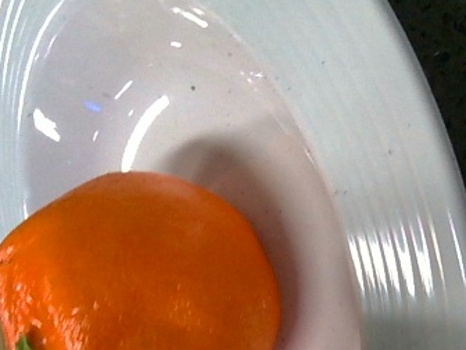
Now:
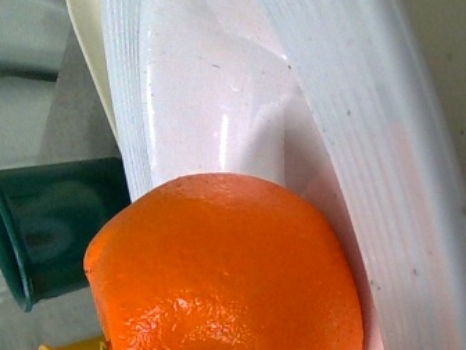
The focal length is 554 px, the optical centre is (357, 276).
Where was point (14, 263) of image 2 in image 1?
out of view
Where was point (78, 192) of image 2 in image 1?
out of view
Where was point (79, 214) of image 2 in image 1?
out of view
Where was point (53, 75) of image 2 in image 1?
out of view
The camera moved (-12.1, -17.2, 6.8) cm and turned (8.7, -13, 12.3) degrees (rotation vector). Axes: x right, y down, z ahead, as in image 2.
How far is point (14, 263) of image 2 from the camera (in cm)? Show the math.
In image 1: out of view, so can't triangulate
Depth: about 29.4 cm
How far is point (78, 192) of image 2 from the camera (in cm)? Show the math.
In image 1: out of view, so can't triangulate
Depth: about 28.4 cm
